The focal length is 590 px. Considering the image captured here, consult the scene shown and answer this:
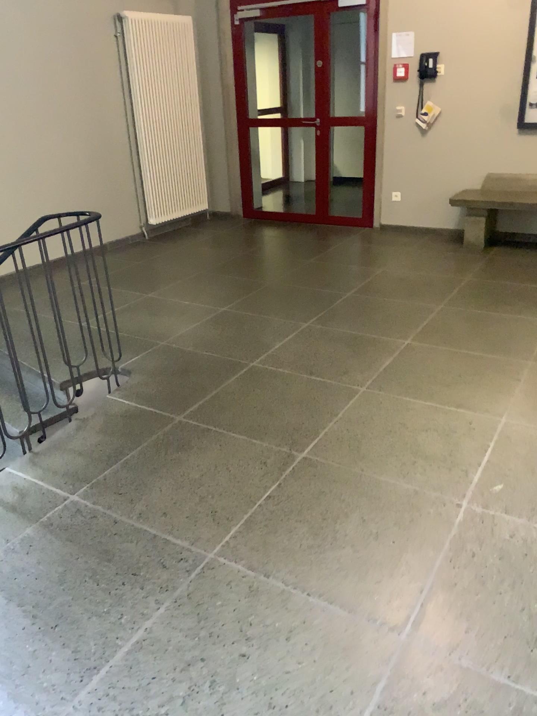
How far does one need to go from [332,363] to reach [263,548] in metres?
1.50

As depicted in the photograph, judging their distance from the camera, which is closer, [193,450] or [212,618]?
[212,618]

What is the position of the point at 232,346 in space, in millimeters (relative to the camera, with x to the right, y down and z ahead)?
(-216, -21, 3646)

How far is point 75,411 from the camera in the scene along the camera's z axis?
10.1ft

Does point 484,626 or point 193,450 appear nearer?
point 484,626

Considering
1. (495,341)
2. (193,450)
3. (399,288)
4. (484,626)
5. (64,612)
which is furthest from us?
(399,288)

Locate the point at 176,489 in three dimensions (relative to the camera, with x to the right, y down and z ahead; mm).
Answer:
(-369, 564, 2400)

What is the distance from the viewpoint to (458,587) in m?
1.86

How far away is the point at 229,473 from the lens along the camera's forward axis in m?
2.49

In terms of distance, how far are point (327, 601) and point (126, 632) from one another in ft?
2.02

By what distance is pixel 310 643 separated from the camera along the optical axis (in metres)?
1.71

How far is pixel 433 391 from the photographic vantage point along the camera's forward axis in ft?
9.87

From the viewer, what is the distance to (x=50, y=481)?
2.48 m

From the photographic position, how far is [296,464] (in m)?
2.52

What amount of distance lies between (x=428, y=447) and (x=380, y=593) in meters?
0.86

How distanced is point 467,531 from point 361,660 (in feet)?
2.17

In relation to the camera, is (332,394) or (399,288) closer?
(332,394)

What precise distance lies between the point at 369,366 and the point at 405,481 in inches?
41.1

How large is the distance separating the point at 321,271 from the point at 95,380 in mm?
2356

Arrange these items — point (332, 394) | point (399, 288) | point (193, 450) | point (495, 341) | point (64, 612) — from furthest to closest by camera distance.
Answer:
1. point (399, 288)
2. point (495, 341)
3. point (332, 394)
4. point (193, 450)
5. point (64, 612)

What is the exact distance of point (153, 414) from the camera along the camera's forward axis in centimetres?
295

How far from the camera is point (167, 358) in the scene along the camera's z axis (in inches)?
139

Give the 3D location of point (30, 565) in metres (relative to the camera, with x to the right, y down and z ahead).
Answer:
(-0.81, 0.74, 2.04)
